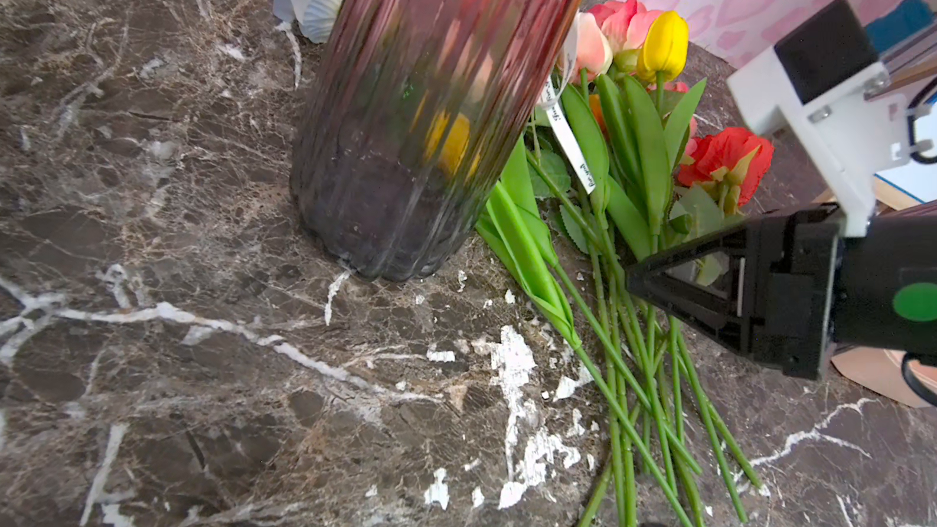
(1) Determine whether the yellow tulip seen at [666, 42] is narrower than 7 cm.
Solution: yes
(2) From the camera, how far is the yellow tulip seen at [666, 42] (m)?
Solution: ~0.30 m
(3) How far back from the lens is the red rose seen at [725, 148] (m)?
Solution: ~0.38 m
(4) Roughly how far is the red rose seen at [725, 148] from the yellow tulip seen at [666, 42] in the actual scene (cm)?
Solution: ~14 cm
